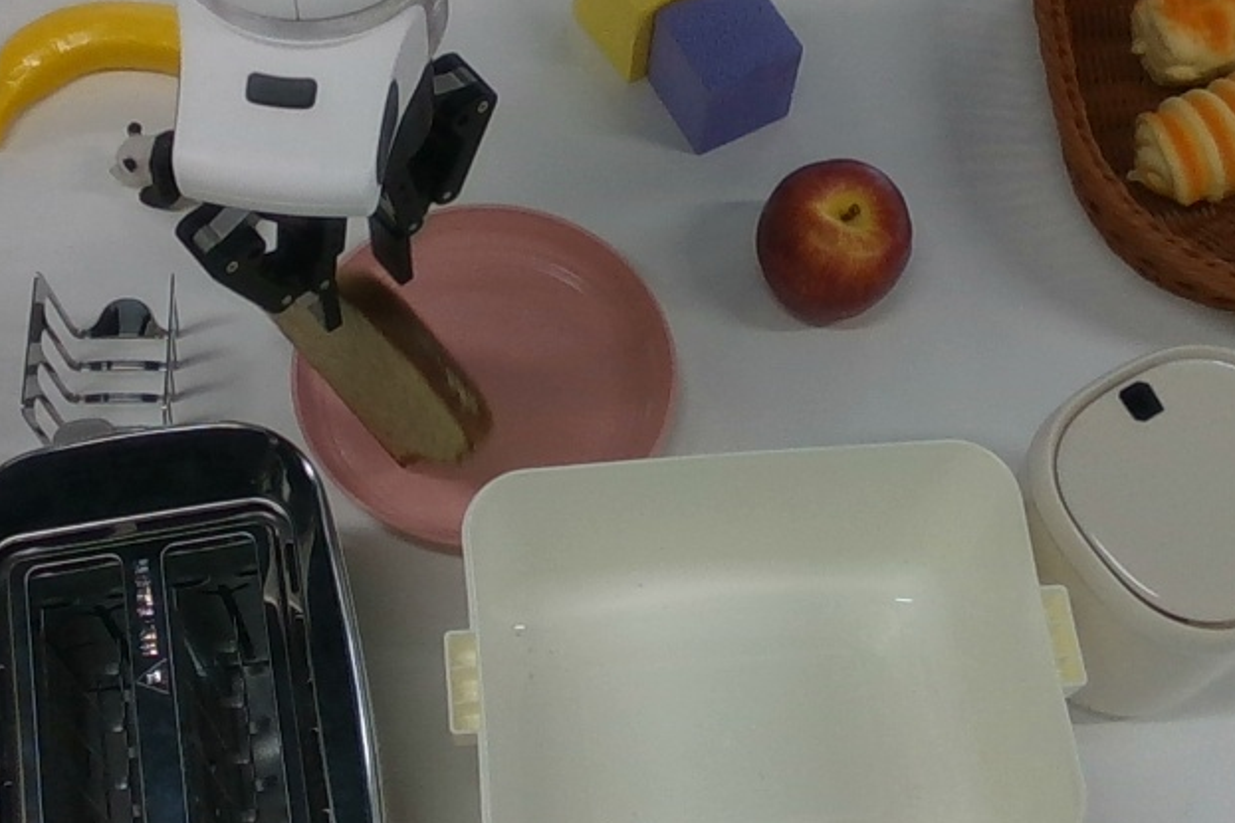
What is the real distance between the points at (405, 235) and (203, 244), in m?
0.103
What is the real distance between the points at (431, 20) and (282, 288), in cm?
15.9
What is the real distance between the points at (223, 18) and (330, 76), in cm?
3.8
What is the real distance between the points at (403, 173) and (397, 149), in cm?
5.1
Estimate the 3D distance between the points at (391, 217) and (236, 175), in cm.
18.8
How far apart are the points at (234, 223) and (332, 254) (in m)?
0.048
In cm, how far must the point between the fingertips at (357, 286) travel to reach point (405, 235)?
4.2
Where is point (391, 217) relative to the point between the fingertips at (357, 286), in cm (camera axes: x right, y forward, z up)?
1.8, -3.6, 2.5
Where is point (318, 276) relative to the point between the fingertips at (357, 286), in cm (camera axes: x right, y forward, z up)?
-1.0, -5.4, -0.1
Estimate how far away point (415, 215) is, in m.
0.724
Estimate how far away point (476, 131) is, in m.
0.707
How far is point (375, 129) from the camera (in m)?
0.547
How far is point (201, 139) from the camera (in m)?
0.544
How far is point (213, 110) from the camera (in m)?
0.546
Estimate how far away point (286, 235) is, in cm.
71.0
